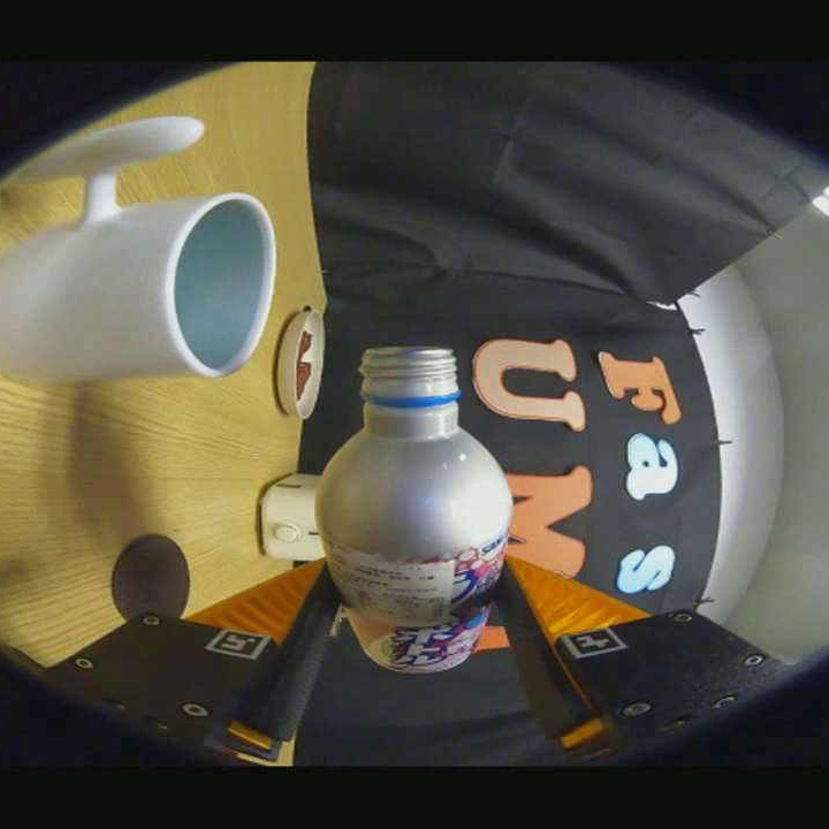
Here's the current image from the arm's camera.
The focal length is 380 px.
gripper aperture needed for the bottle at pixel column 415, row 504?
6.1 centimetres
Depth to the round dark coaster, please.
20.3 centimetres
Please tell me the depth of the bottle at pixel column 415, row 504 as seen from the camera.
10.0 centimetres
